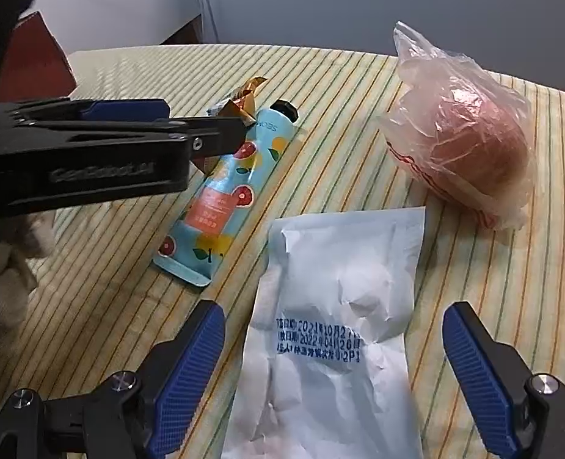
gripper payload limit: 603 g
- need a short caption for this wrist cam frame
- Gripper fingers on either side of a white packet on a striped surface, with other small items behind it.
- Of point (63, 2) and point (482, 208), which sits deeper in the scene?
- Point (63, 2).
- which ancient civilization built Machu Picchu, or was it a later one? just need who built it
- The Inca built Machu Picchu in the 15th century, so it isn't ancient.
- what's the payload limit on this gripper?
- The gripper's payload limit is 603 g.
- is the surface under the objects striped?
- Yes, it has thin colored stripes on a pale background.
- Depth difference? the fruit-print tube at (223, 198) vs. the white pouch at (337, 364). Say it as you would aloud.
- Six centimetres.
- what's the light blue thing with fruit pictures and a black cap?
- It's a squeeze tube, like the kind used for hand cream.
